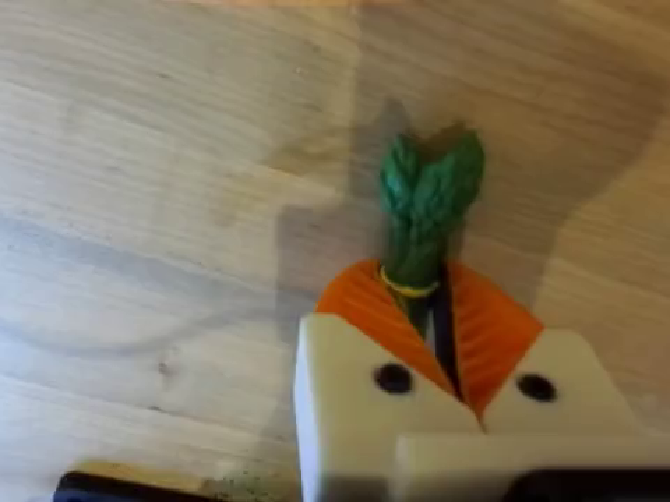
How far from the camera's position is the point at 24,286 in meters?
0.198

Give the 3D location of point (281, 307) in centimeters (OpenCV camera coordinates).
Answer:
(-2.3, 2.4, 21.3)

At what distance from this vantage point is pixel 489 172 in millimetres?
189

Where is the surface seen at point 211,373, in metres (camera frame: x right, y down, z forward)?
(-0.057, 0.056, 0.229)

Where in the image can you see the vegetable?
[426, 197]

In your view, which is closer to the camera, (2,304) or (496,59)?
(496,59)

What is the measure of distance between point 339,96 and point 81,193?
0.326ft

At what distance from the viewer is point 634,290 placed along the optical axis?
0.222m

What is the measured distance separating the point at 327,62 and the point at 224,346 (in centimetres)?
12.7

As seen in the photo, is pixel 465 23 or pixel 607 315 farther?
pixel 607 315

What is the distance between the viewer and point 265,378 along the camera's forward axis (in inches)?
9.18

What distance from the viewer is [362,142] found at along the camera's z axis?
179 millimetres

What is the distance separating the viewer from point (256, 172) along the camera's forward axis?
0.593 feet

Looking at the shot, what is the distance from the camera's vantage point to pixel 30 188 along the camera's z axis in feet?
0.580

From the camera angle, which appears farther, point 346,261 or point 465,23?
point 346,261

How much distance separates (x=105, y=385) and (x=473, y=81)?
0.201 meters

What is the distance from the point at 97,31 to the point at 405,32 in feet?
0.315

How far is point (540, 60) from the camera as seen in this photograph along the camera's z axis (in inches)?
6.70
